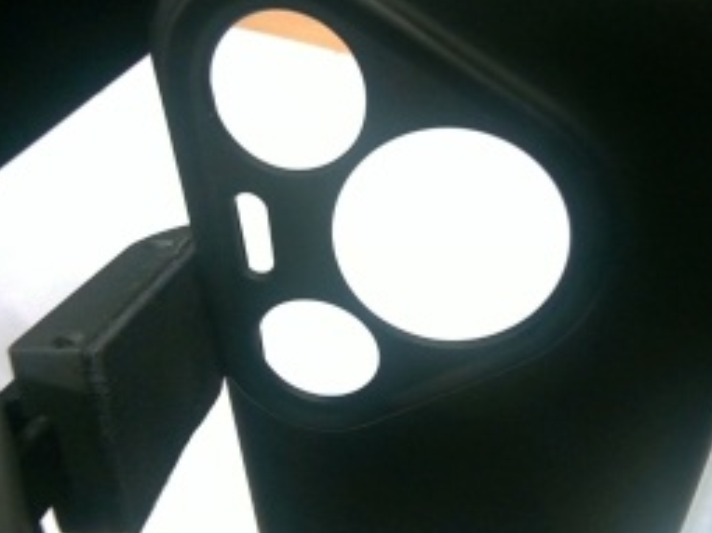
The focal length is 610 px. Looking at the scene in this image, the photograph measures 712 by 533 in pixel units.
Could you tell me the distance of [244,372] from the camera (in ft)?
0.303

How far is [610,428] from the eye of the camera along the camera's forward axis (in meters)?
0.086

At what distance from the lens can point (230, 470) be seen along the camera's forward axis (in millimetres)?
309

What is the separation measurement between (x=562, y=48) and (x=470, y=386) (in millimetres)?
47

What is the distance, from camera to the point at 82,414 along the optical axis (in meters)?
0.071

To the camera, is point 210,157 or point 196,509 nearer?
point 210,157

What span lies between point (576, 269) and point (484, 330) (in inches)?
0.60

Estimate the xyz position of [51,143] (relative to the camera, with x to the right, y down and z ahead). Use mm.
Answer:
(-273, -111, 579)

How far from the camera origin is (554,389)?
8.4cm

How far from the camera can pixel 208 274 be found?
0.088 m

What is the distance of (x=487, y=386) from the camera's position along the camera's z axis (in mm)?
85

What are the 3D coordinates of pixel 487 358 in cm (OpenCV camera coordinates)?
(1.9, 1.3, 8.4)

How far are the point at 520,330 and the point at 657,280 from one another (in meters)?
0.019

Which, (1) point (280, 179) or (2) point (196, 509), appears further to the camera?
(2) point (196, 509)

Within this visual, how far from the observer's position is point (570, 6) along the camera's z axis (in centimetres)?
6.5

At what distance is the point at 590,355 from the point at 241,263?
50mm

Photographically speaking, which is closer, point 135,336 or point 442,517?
point 135,336
